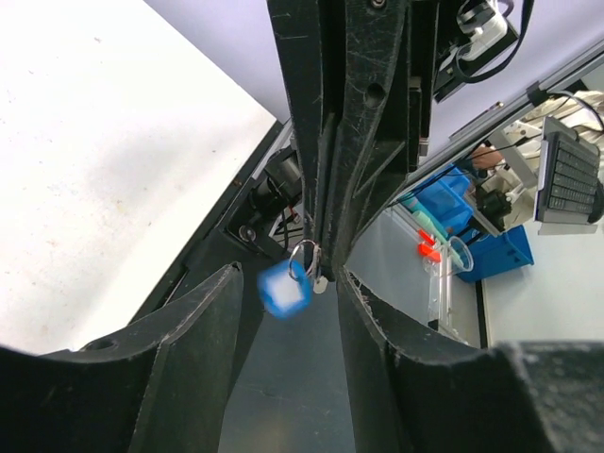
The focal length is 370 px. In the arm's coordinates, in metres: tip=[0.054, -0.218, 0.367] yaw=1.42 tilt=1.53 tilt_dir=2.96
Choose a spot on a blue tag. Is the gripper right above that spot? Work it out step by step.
Blue tag: at (284, 294)
Going straight down, the gripper lands at: (263, 289)
Error right in the picture ≈ 0.008 m
Error up in the picture ≈ -0.001 m
Picture right, in the arm's axes = (cos(yaw), sin(yaw)) = (cos(1.42), sin(1.42)) = (0.150, 0.989)
Picture up, in the arm's axes = (-sin(yaw), cos(yaw)) = (-0.989, 0.150)
Move = error right · picture right + error up · picture up = 0.008 · (0.150, 0.989) + (-0.001) · (-0.989, 0.150) = (0.002, 0.008) m
Target = tip + move = (0.054, -0.218) + (0.002, 0.008) = (0.056, -0.210) m
Length of the move = √(0.002² + 0.008²) = 0.008 m
Lined up (within 0.02 m)? 0.008 < 0.02, so yes
